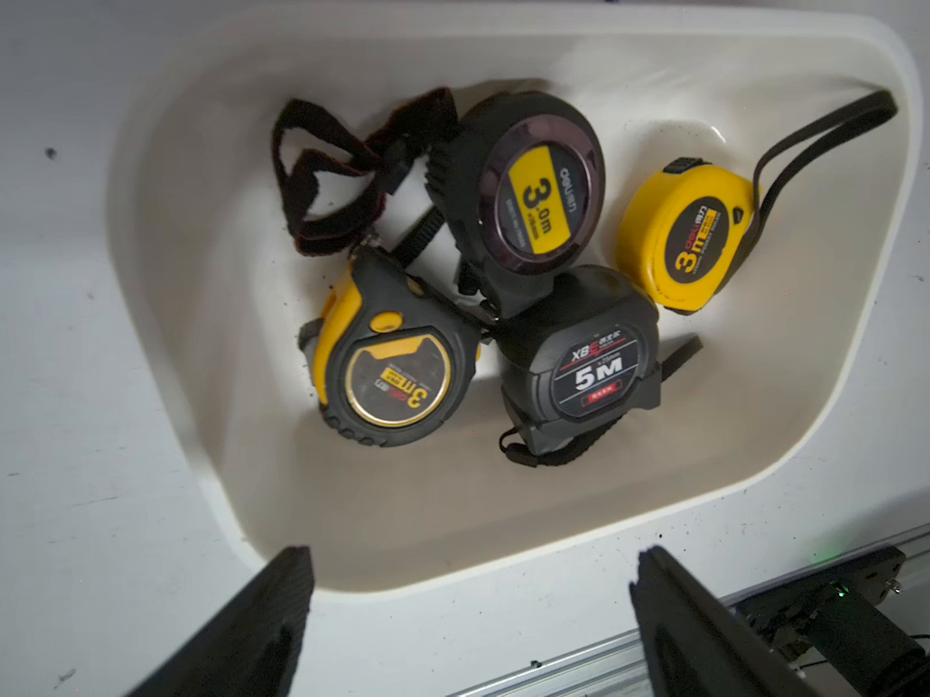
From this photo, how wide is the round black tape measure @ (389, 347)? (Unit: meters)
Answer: About 0.060 meters.
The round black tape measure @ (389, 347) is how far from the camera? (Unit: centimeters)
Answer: Roughly 14.2 centimeters.
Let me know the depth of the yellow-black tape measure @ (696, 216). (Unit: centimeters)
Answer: It's roughly 16.1 centimeters from the lens.
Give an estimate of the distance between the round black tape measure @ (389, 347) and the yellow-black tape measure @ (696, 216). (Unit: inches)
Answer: Around 5.3 inches.
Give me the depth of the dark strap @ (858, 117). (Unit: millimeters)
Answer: I'd say 129 millimeters.
